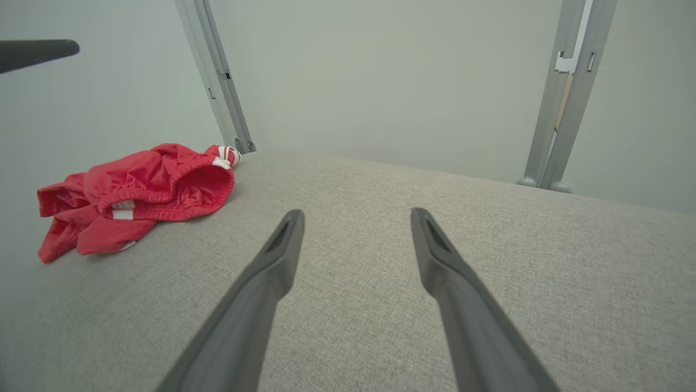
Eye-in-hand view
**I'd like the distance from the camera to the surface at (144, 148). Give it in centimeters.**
Maybe 75.5 centimeters.

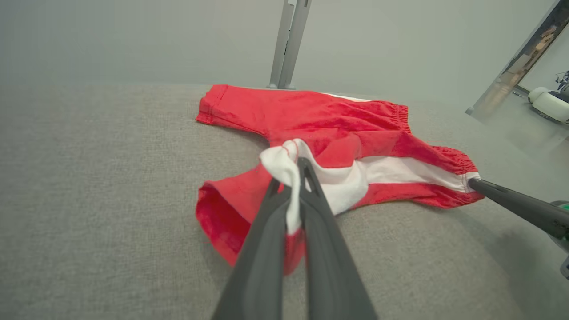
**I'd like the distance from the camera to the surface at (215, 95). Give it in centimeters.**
Maybe 27.7 centimeters.

